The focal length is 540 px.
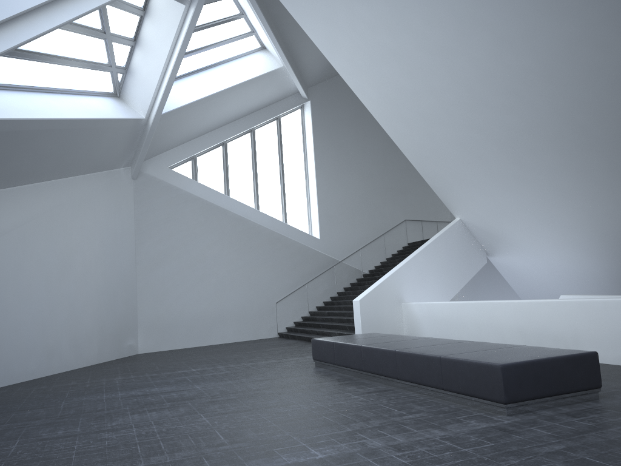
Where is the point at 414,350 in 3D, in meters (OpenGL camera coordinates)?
(1.53, -1.72, -7.90)

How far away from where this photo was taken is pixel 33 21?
9033 mm

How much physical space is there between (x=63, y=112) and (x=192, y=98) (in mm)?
5364

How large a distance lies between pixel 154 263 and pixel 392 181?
39.5 ft

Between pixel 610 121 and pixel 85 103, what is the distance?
39.2ft

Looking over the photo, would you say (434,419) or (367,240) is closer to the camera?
(434,419)

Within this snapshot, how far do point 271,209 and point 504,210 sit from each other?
9.30m

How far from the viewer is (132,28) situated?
1419 centimetres

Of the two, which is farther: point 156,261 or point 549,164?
point 156,261

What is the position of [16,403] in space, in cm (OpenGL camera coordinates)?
(-493, -286, -900)

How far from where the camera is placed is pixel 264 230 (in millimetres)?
20315

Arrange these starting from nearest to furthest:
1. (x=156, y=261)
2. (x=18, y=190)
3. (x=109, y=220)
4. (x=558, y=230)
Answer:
(x=18, y=190), (x=558, y=230), (x=109, y=220), (x=156, y=261)

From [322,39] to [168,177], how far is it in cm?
749

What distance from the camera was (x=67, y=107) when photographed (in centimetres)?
1282

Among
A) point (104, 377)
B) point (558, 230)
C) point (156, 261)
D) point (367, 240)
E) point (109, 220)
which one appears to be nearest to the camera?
point (104, 377)

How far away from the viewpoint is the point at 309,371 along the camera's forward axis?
1055 centimetres

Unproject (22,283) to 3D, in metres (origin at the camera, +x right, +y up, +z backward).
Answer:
(-6.48, -1.14, -12.08)

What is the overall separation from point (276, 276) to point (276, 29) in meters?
8.77

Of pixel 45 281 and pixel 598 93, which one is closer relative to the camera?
pixel 598 93

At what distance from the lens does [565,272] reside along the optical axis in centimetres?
1623

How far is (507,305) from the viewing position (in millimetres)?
11231

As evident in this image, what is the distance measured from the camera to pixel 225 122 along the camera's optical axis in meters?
19.8

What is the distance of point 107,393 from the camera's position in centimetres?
945
